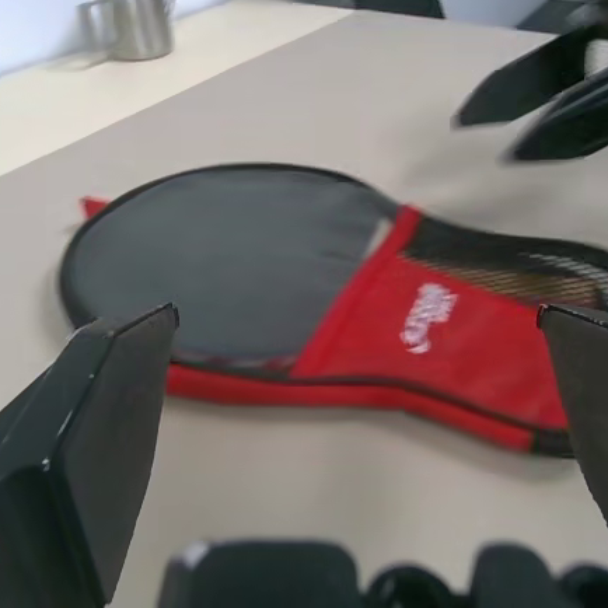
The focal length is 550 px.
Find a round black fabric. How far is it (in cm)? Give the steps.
Location: (251, 247)
Edges: (63, 263), (360, 263)
Span in pixels = 360 - 63 = 297 px
Real span ~ 15.9 cm
Distance = focal length * real span / span in pixels = 550 * 15.9 / 297 = 29.4 cm
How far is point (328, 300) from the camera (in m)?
0.266
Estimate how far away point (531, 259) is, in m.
0.279
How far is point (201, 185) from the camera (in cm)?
36.2
